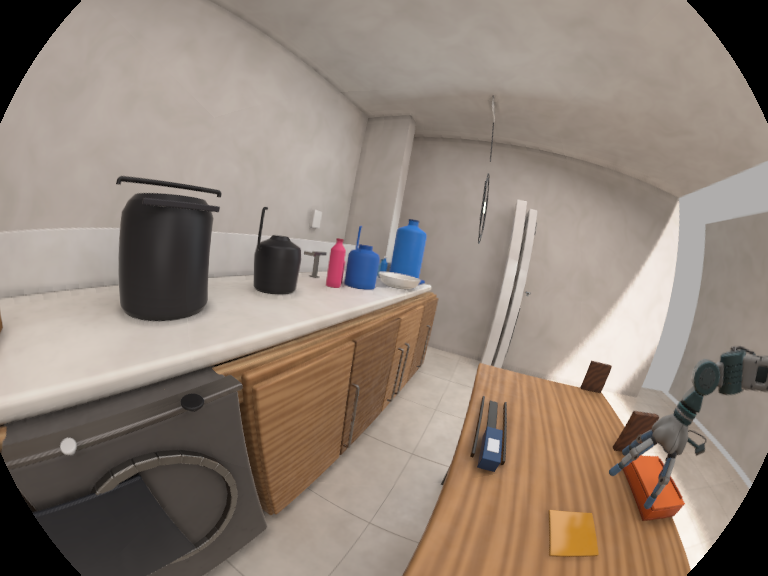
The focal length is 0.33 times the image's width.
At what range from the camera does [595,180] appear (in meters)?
2.194

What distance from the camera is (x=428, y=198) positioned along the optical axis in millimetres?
3186

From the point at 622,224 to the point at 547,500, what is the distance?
135.57 inches

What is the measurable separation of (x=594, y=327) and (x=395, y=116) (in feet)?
11.981

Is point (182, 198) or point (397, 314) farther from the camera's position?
point (397, 314)

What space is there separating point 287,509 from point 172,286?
1097mm

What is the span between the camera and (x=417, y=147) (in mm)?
3170

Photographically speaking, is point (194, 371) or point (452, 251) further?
point (452, 251)

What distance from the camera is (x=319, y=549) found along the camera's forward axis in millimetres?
628

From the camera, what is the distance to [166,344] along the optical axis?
0.480m

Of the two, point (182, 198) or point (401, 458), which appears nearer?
point (182, 198)

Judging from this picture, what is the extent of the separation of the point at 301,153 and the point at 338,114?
2.451ft

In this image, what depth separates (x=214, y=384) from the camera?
491 millimetres

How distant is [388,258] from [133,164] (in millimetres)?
2626

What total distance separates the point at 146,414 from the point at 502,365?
341.7 cm

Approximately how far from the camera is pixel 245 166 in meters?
1.579

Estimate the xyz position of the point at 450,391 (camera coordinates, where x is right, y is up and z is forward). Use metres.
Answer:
(0.643, -1.000, 2.236)

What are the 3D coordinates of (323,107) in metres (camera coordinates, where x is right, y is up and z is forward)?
(-0.619, 1.848, 2.066)

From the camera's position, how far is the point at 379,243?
2.862 meters

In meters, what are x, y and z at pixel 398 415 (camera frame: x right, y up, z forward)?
(0.112, -0.986, 1.775)

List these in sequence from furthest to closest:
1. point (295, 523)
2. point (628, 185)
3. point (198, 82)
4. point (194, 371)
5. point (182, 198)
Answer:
1. point (628, 185)
2. point (198, 82)
3. point (295, 523)
4. point (182, 198)
5. point (194, 371)

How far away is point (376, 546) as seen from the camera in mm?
693

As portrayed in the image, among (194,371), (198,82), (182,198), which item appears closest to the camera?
(194,371)
